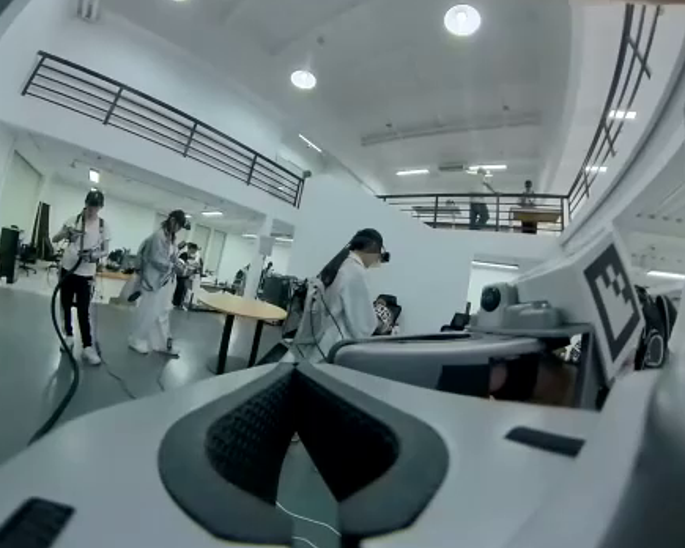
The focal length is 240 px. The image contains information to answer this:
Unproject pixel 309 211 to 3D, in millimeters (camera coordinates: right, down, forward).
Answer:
(-742, -1444, 5332)

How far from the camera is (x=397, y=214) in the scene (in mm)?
4418

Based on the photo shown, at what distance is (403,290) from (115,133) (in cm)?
546.2

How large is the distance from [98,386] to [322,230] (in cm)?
459.4

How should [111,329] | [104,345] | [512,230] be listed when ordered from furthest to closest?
1. [512,230]
2. [111,329]
3. [104,345]

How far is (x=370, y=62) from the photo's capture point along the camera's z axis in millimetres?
4063

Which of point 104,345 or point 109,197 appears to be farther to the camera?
point 109,197

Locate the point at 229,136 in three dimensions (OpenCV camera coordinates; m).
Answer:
(-2.251, -2.853, 4.013)

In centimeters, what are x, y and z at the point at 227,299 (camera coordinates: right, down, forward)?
(-124.8, 30.8, 240.5)

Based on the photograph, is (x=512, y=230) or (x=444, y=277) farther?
(x=512, y=230)

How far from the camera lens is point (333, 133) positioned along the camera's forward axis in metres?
6.414

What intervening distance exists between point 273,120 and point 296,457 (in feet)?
20.700

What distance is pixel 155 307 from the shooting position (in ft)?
6.398

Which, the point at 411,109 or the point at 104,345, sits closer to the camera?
the point at 104,345

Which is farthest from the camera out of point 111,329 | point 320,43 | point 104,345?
point 320,43

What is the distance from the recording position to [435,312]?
399.4 centimetres

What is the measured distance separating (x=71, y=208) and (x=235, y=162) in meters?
5.094

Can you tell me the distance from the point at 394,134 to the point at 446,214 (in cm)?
291.4

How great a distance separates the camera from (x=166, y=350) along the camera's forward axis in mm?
2124

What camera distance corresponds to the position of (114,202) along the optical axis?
4.918 metres

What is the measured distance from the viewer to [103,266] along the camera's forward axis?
2864 millimetres

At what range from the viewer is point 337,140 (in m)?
6.709

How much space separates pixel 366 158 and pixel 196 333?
763.4 cm
